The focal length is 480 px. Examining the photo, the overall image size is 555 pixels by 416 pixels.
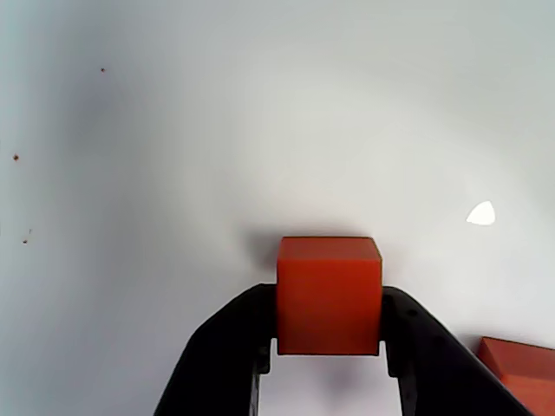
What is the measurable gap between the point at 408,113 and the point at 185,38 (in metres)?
0.055

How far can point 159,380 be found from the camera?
0.116m

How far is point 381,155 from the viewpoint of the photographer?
10.5 cm

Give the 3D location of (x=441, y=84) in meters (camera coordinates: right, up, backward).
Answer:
(0.029, 0.027, -0.101)

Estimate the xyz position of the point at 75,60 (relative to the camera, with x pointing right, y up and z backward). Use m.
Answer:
(-0.063, 0.039, -0.106)

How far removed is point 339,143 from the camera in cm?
10.5

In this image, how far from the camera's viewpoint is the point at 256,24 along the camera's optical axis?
0.102m

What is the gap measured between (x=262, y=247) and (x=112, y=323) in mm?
48

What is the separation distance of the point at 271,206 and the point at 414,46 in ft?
0.161

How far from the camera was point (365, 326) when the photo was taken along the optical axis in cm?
9.4

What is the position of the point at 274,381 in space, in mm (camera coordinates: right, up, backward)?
(-10, -45, -113)

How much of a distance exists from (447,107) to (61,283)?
0.111 meters

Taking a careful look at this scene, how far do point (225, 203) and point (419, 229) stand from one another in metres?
0.044

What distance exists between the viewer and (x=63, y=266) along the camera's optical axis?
0.114m

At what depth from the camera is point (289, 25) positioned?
0.102 m

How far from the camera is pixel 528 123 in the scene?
10.1 cm

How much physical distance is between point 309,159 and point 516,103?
0.167 feet

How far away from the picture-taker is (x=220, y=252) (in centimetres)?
11.0
